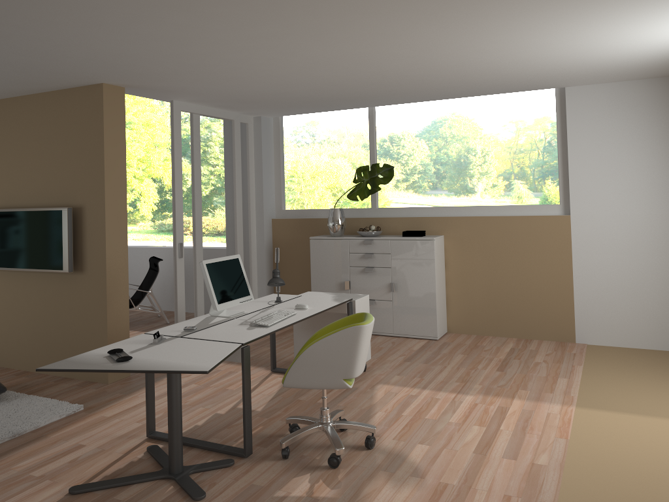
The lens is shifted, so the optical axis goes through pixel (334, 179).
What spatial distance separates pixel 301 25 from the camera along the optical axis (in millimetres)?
3555

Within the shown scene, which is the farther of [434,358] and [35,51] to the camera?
[434,358]

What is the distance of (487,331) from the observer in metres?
6.27

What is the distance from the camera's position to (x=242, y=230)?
702cm

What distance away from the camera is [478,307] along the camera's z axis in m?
6.31

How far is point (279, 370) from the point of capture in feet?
16.9

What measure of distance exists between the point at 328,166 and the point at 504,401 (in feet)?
12.2

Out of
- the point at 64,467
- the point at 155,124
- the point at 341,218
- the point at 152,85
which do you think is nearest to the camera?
the point at 64,467

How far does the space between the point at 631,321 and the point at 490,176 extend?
2.00 metres

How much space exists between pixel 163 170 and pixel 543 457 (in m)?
12.8

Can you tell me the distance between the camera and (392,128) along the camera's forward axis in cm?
690

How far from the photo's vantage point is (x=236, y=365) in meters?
5.45

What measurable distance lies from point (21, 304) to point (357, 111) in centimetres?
418

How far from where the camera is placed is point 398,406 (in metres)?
4.26

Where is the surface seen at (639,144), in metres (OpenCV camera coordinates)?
(3.00, -0.34, 5.64)

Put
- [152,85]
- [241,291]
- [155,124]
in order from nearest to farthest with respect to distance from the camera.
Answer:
[241,291] → [152,85] → [155,124]

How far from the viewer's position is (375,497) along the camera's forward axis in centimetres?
298

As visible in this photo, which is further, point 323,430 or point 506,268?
point 506,268

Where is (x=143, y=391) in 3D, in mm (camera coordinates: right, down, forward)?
(-1586, 1753, 4771)

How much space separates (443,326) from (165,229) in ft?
32.9

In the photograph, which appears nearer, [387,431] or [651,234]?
[387,431]

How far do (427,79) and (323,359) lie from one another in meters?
2.91

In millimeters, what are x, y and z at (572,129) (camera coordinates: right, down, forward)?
(2449, -515, 5914)
